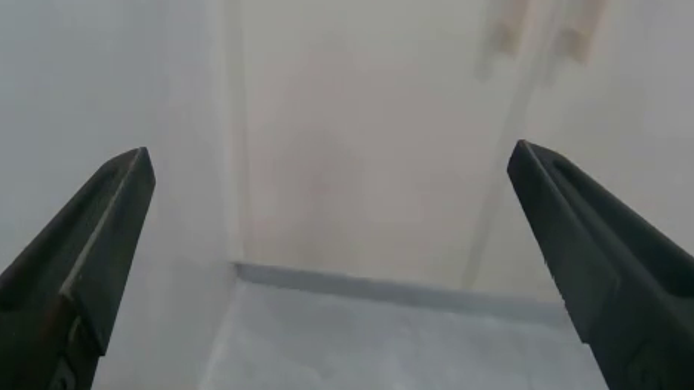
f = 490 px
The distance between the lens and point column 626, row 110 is 682 millimetres.
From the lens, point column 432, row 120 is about 696 millimetres away.
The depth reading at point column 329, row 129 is 708 millimetres.
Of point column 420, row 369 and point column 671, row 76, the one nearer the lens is point column 671, row 76.
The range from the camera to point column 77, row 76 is 371 millimetres.
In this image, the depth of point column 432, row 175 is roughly 750 millimetres.
